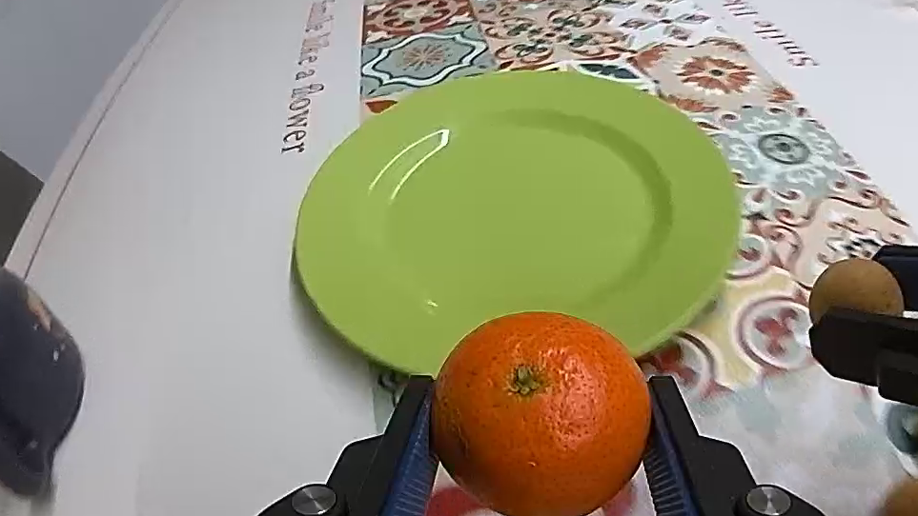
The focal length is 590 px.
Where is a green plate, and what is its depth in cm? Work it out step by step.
Position in the image: (496, 194)
Edge pixels: (295, 239), (737, 198)
Span in the image = sqrt((737 - 295)^2 + (239 - 198)^2) = 444 px
Physical span ≈ 21.6 cm
Depth = focal length * physical span / span in the image = 590 * 21.6 / 444 = 28.7 cm
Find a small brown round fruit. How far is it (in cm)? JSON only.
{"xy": [861, 285], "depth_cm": 13.2}
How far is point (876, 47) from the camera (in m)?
0.433
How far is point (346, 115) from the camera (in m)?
0.380
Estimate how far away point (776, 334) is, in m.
0.243
